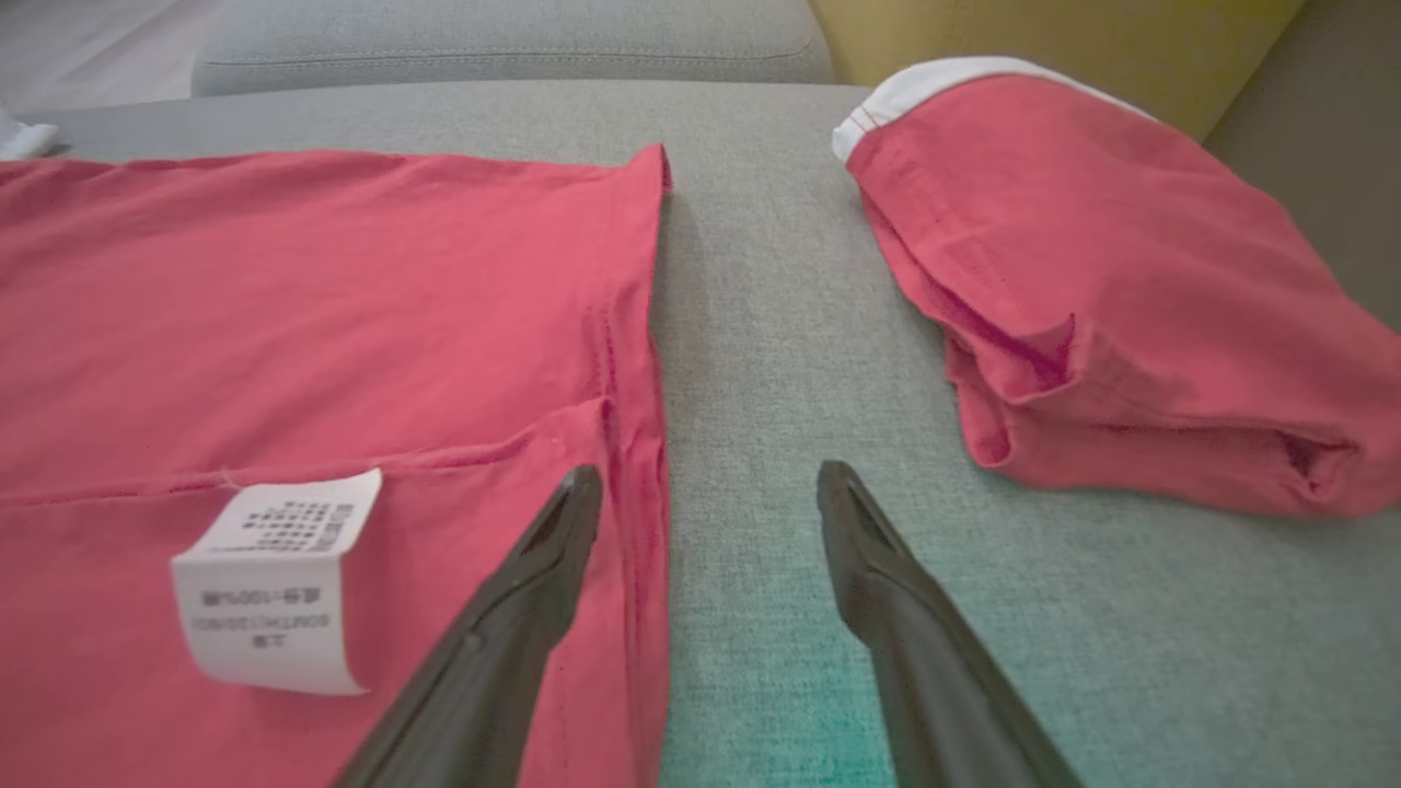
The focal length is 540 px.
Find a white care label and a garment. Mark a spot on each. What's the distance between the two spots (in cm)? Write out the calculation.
White care label: at (255, 572), depth ≈ 8.8 cm
Garment: at (1174, 368), depth ≈ 13.1 cm
Offset in the image plane ≈ 19.6 cm
Depth offset = 13.1 - 8.8 = 4.3 cm
Distance = sqrt(offset in the image plane^2 + depth offset^2) = sqrt(19.6^2 + 4.3^2) = 20.1 cm
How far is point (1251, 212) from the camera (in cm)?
17.8
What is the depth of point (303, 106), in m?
0.249
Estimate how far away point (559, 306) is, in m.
0.154
